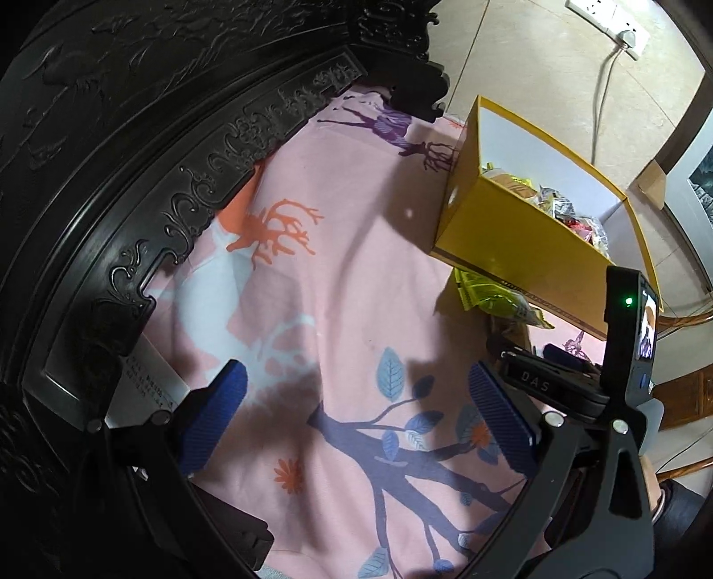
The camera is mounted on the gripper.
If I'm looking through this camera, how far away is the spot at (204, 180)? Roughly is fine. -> 20 cm
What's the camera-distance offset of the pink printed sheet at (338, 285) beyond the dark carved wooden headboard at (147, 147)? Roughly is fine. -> 12 cm
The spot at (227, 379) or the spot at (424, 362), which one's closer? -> The spot at (227, 379)
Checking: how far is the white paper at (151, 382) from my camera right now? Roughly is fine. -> 18 cm
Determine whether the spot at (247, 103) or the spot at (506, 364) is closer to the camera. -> The spot at (506, 364)
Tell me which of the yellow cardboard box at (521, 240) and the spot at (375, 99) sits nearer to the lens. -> The yellow cardboard box at (521, 240)
